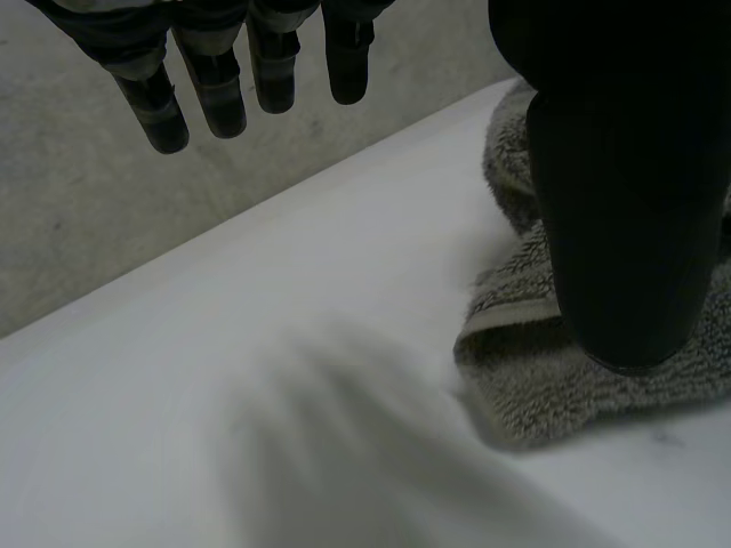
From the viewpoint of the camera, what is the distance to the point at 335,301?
1.281 feet

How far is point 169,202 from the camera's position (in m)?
0.68

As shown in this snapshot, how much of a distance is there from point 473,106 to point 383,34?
0.694ft

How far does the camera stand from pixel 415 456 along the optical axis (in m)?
0.24

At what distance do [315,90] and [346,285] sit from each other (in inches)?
19.30

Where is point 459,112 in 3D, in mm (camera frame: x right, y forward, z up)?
(174, 837, 310)

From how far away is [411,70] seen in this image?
2.814 ft

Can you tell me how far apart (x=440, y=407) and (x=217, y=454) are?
0.459 ft

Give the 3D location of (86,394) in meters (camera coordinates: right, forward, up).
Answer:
(-0.240, 0.380, -0.100)

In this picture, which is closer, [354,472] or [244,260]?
[354,472]

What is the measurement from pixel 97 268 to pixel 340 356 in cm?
49.5

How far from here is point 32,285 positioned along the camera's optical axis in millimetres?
608

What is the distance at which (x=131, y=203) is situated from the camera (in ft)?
2.14

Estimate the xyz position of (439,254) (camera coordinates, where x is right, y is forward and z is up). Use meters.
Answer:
(0.066, 0.409, 0.022)

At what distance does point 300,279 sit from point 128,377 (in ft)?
0.58

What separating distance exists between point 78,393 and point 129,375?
48 mm

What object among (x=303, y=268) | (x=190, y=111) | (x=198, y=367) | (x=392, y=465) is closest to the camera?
(x=392, y=465)

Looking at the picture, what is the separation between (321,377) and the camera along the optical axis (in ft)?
1.03

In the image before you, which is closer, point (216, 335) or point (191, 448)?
point (191, 448)

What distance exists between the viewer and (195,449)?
0.28m

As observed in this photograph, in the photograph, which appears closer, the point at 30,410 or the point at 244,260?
the point at 30,410

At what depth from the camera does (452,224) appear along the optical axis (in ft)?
1.48

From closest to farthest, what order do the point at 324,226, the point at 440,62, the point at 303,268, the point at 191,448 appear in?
the point at 191,448 → the point at 303,268 → the point at 324,226 → the point at 440,62
